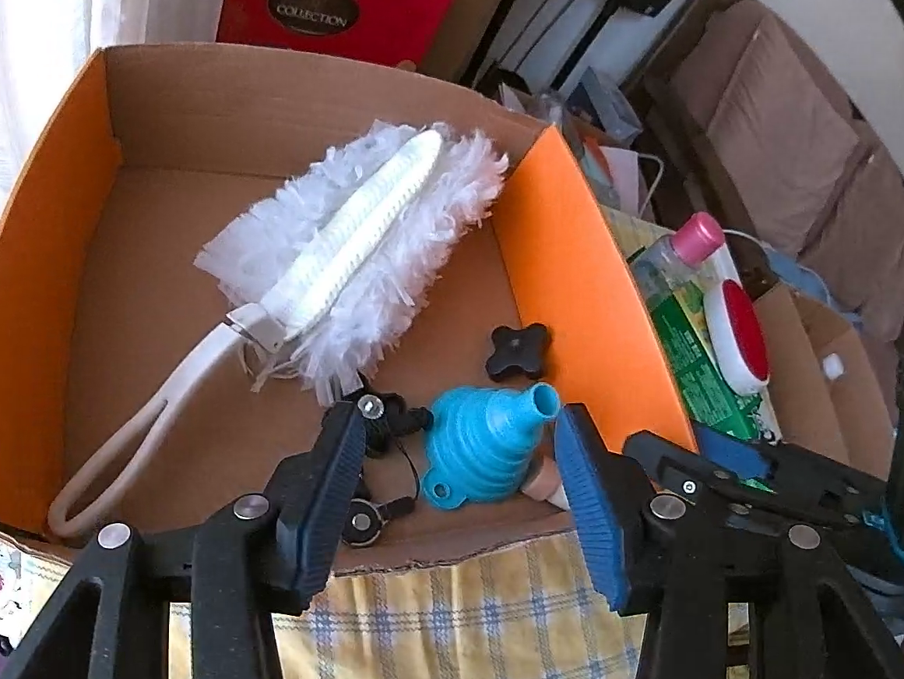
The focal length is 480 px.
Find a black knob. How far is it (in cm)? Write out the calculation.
Location: (518, 349)
Edges: (489, 355), (548, 351)
Size in pixels = sqrt((548 - 489)**2 + (355 - 351)**2) = 59 px
Actual size ~ 3.7 cm
Depth = focal length * actual size / size in pixels = 480 * 3.7 / 59 = 30.1 cm
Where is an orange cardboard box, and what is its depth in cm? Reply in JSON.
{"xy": [552, 259], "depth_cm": 30.5}
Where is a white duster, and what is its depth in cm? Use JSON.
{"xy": [361, 228], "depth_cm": 24.8}
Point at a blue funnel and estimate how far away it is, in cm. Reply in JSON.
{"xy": [490, 447], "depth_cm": 21.4}
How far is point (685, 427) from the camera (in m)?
0.198
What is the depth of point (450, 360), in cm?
28.2
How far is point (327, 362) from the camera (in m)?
0.221
